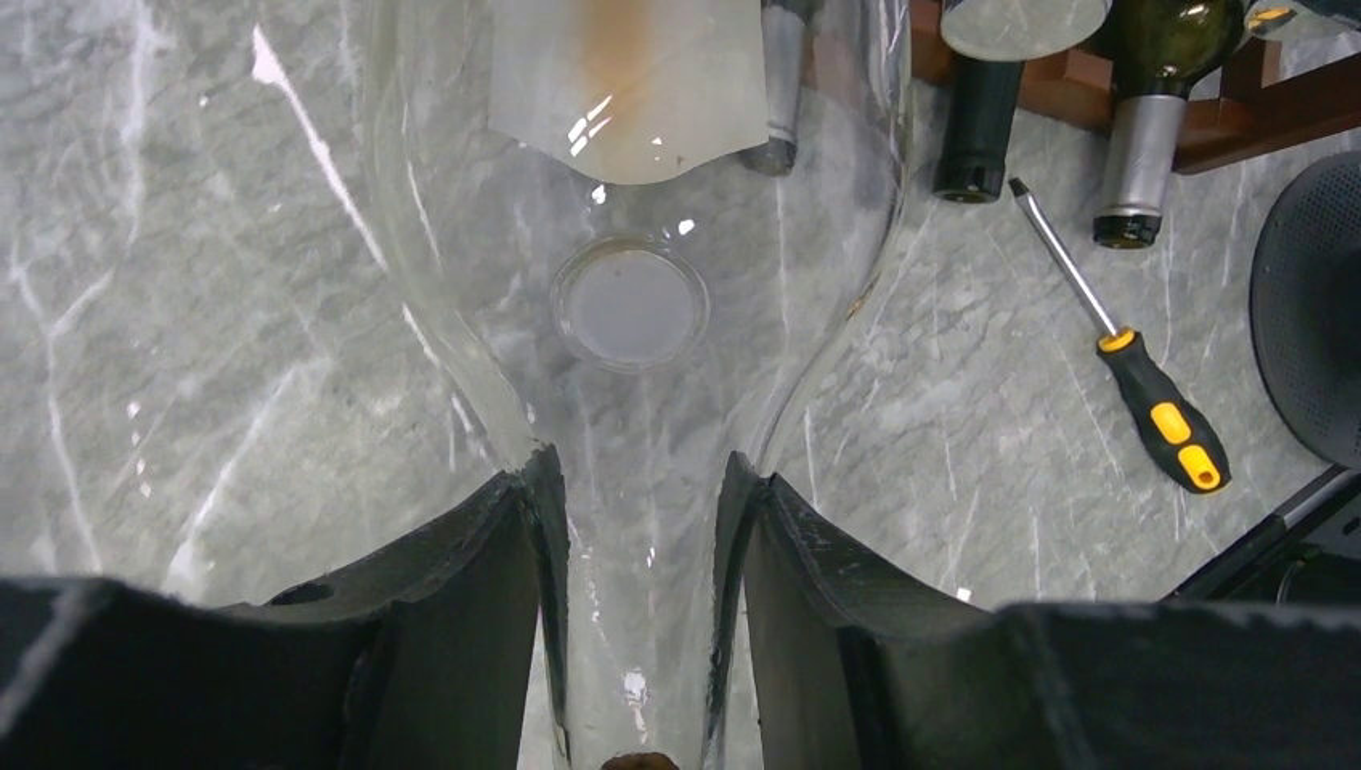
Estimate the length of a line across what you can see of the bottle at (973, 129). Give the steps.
True size ≈ 2.6 cm
Opposite edges: (948, 125), (1008, 135)
Size in pixels = √((1008 - 948)² + (135 - 125)²) = 61 px
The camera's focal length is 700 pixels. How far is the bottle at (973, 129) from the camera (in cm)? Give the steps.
Depth = focal length · true size / size in pixels = 700 · 2.6 / 61 = 29.8 cm
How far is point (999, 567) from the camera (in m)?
0.356
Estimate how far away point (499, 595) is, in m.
0.099
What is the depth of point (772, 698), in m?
0.100
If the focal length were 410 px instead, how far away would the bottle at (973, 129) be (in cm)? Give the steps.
Depth = focal length · true size / size in pixels = 410 · 2.6 / 61 = 17.5 cm
